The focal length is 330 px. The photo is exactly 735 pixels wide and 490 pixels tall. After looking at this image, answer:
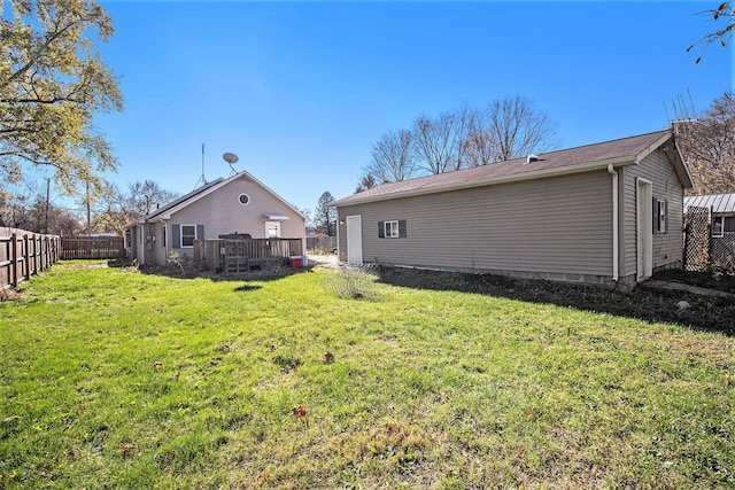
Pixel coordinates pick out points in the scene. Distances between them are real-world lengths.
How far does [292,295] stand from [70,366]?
4.22 meters

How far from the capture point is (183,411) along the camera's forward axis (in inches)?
110

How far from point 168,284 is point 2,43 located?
8330mm

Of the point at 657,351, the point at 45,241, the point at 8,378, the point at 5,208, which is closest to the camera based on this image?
the point at 8,378

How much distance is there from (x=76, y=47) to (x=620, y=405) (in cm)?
1716

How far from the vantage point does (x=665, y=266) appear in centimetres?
1002

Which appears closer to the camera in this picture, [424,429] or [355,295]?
[424,429]

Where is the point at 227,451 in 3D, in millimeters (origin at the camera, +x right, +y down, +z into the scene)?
(-978, 1449, 2324)

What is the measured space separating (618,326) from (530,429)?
3772 mm

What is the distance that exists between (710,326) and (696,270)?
7.33 metres

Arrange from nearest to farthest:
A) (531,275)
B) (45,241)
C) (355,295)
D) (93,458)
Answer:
(93,458)
(355,295)
(531,275)
(45,241)

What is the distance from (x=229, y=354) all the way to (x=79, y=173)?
40.4 ft

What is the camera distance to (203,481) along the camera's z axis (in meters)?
2.04

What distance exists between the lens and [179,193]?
4288cm

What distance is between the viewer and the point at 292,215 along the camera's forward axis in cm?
1955

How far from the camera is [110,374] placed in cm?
350

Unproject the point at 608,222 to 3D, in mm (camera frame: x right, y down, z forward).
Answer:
(5454, -521, 7516)

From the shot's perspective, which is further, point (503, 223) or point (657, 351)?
point (503, 223)

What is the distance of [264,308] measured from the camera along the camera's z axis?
642 centimetres

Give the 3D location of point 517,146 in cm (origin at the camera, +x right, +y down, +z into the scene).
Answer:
(1162, -766, 2570)

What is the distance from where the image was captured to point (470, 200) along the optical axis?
400 inches

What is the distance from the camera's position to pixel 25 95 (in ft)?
36.0

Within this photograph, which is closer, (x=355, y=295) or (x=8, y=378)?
(x=8, y=378)
